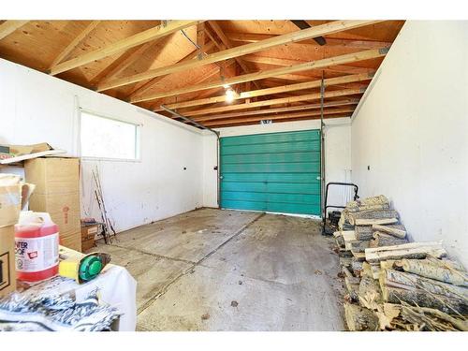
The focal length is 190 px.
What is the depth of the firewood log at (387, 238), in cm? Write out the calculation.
Edge pixels: (370, 241), (408, 241)
True size ≈ 34.0 cm
Apparent size = 408 - 370 = 38 px
Distance from the camera = focal length · true size / apparent size = 190 · 34.0 / 38 = 170.0 cm
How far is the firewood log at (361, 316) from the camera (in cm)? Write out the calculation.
Edge pixels: (343, 316), (377, 317)
True size ≈ 21.9 cm
Apparent size = √((377 - 343)² + (317 - 316)²) = 34 px
Distance from the camera = focal length · true size / apparent size = 190 · 21.9 / 34 = 122.4 cm
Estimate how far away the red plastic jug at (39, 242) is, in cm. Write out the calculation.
Edge pixels: (37, 211), (36, 282)
True size ≈ 24.4 cm
Apparent size = √((37 - 36)² + (282 - 211)²) = 71 px
Distance from the camera = focal length · true size / apparent size = 190 · 24.4 / 71 = 65.3 cm
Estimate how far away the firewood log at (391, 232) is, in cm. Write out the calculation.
Edge pixels: (373, 225), (407, 235)
True size ≈ 32.6 cm
Apparent size = √((407 - 373)² + (235 - 225)²) = 35 px
Distance from the camera = focal length · true size / apparent size = 190 · 32.6 / 35 = 177.0 cm
